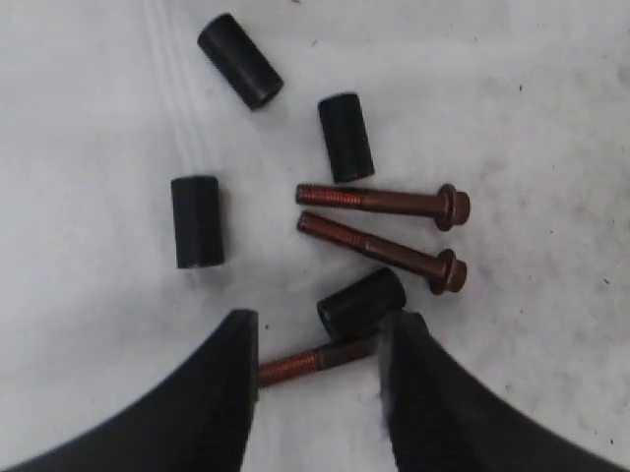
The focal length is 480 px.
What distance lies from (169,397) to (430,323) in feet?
0.497

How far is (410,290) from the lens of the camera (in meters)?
0.207

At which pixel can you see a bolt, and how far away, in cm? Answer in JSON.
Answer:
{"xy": [315, 359], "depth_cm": 18.6}

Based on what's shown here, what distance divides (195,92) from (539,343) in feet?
0.604

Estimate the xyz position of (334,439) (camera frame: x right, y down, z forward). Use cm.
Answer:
(0.7, 9.1, 19.7)

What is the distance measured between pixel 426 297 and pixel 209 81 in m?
0.127

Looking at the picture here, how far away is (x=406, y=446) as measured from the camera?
96mm

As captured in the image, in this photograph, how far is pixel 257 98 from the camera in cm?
18.7

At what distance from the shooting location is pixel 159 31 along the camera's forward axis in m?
0.190

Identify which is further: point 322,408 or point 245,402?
point 322,408

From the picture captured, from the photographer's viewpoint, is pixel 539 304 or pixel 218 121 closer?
pixel 218 121

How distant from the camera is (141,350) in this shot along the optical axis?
18.3 cm

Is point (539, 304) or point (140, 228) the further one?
point (539, 304)

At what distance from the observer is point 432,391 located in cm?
8.1

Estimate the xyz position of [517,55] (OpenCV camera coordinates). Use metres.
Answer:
(0.092, -0.073, 0.225)

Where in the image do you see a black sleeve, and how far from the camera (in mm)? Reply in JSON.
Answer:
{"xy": [361, 305], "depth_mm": 191}

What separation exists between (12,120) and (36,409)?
0.104 meters

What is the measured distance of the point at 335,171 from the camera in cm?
19.7

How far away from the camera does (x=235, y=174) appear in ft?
0.635
